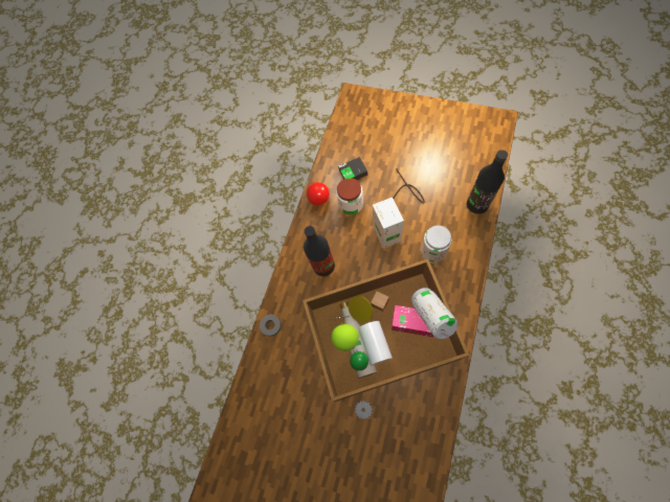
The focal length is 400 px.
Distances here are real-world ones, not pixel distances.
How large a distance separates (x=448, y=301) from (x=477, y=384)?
2.269 ft

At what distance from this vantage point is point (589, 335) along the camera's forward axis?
1.789 metres

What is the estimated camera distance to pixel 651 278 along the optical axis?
184.6 centimetres

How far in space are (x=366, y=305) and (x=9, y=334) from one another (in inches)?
78.69

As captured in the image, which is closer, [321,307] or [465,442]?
[321,307]

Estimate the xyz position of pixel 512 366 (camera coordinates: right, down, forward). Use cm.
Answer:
(78.4, 51.1, 177.6)

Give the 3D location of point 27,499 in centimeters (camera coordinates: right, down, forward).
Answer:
(-137.0, 110.8, 179.2)

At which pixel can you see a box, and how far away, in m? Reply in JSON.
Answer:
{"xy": [353, 169], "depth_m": 1.460}

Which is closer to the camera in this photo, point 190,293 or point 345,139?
point 345,139

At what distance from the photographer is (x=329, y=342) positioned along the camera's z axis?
4.193ft

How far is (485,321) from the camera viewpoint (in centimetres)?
185.6

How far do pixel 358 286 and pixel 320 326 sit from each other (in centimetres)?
19.5

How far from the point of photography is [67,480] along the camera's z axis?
5.912 ft

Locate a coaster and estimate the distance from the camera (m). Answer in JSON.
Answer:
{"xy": [360, 309], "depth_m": 1.230}

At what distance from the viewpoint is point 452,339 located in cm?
120.8

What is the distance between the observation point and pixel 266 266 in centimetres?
206.7

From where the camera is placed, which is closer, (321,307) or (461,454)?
(321,307)

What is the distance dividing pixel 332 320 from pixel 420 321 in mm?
284

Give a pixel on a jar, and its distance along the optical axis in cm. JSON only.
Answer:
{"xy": [433, 313], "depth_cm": 109.1}

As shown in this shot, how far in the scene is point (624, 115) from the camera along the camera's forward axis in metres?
2.158
